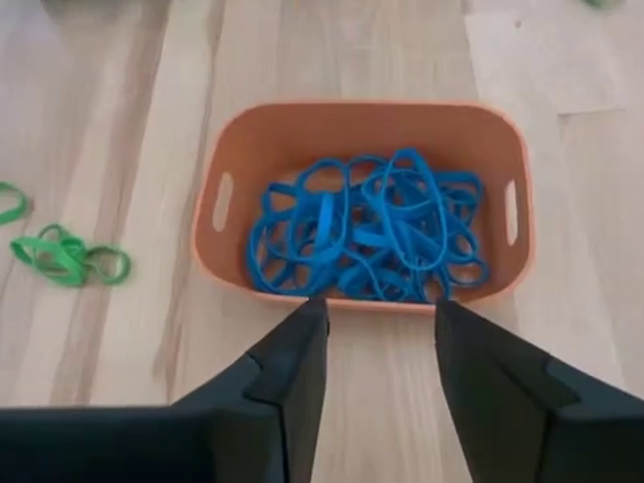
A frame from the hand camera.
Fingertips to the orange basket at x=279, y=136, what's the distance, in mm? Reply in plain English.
164 mm away.
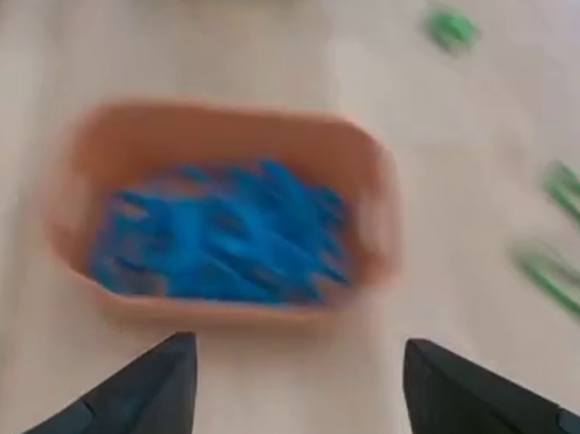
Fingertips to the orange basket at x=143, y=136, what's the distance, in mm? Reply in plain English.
202 mm away.
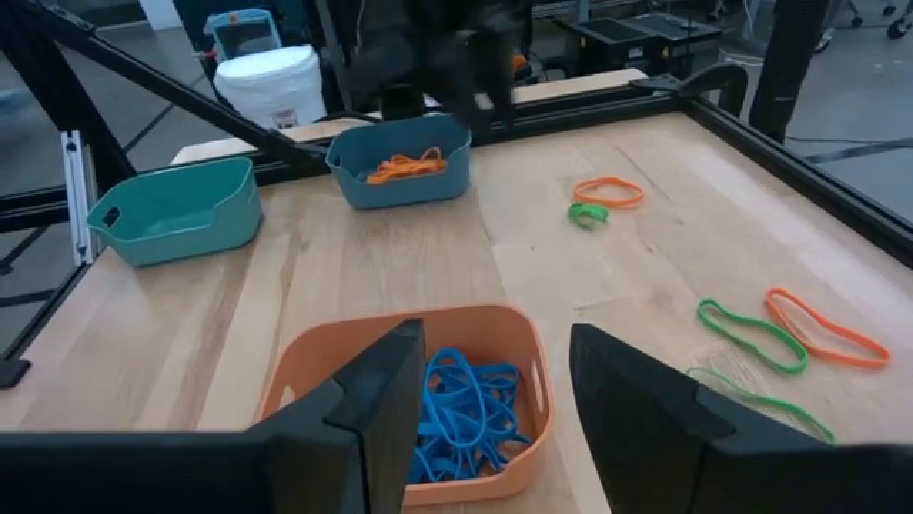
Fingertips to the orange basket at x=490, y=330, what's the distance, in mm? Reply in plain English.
190 mm away.
